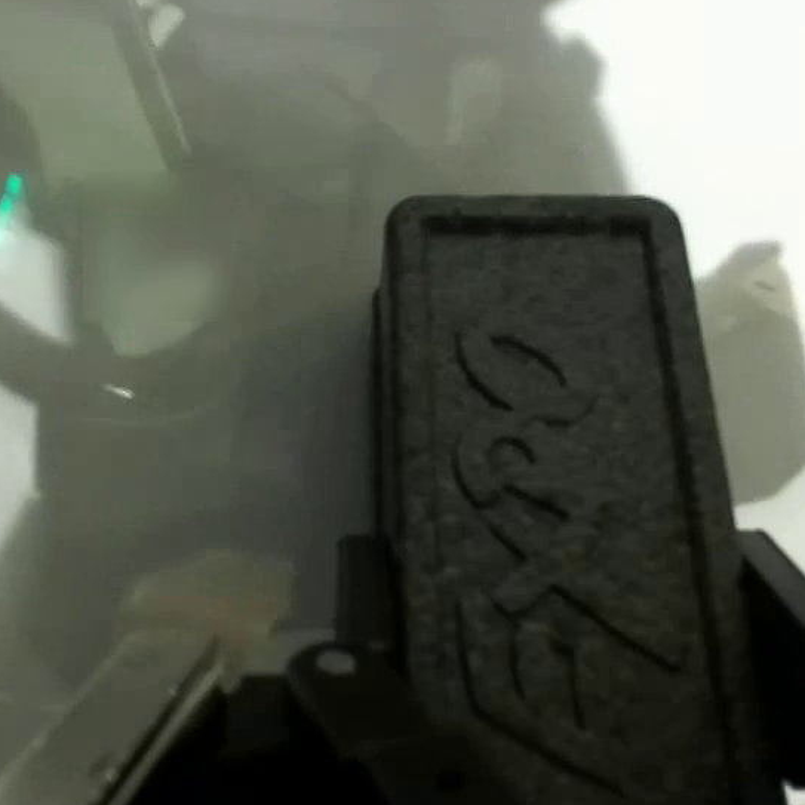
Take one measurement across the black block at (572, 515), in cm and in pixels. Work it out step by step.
Actual span: about 5.1 cm
Edges: (392, 546), (729, 490)
Span in pixels = sqrt((729 - 392)^2 + (546 - 490)^2) = 342 px
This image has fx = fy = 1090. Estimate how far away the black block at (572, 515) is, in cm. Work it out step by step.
Distance = focal length * actual span / span in pixels = 1090 * 5.1 / 342 = 16.3 cm
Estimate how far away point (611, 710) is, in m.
0.144
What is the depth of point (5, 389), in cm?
20.2
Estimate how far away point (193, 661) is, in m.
0.120
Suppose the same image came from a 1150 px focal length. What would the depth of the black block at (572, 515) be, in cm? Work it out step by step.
Distance = focal length * actual span / span in pixels = 1150 * 5.1 / 342 = 17.1 cm
